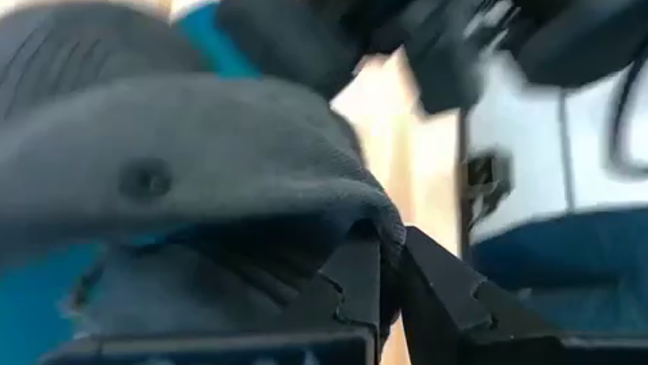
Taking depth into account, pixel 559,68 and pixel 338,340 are 15.9 cm apart.
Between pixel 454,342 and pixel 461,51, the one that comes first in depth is pixel 454,342.
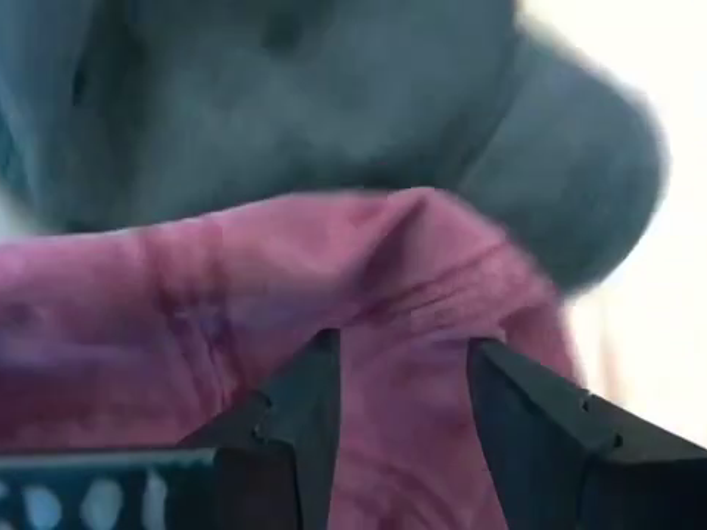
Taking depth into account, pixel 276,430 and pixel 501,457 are 4.6 cm apart.
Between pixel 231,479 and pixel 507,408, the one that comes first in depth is pixel 231,479.
